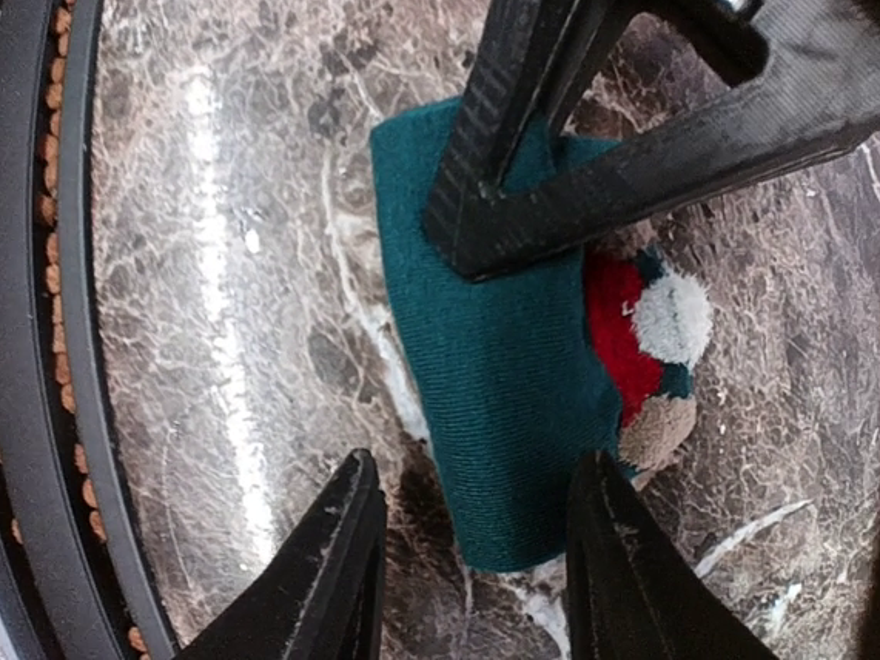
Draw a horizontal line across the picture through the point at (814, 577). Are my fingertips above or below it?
Above.
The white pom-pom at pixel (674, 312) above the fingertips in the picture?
Yes.
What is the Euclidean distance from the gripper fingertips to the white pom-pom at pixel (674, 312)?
Around 6.7 cm.
